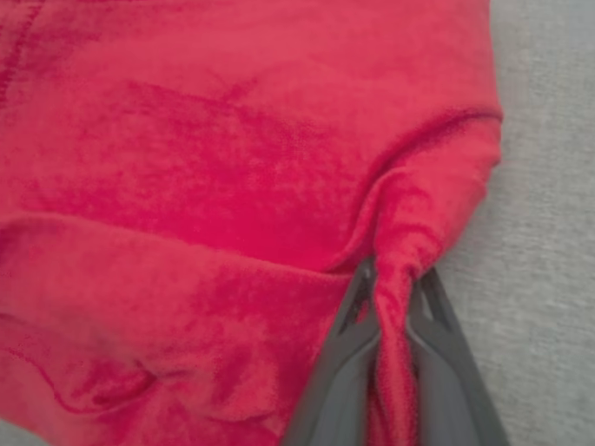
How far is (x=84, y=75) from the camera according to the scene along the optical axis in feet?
0.63

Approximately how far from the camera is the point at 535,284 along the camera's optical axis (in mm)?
102

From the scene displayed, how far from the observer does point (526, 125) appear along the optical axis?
0.428 feet

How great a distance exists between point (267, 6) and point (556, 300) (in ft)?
0.51

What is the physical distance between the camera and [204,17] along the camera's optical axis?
0.19m

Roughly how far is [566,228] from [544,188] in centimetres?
1.5

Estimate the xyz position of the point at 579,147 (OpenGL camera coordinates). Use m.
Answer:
(0.087, 0.024, -0.119)

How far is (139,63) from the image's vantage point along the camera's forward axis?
184 millimetres

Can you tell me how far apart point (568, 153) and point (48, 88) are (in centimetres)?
20.0

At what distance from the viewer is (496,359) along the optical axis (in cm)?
9.7

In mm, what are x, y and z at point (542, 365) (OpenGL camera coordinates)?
(58, -34, -92)

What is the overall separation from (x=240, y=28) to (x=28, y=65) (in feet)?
0.30

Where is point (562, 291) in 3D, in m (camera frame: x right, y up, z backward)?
(0.067, -0.018, -0.099)

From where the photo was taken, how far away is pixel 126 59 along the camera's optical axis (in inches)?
7.37

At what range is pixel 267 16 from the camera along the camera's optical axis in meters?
0.18

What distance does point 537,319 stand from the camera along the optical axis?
9.8 centimetres
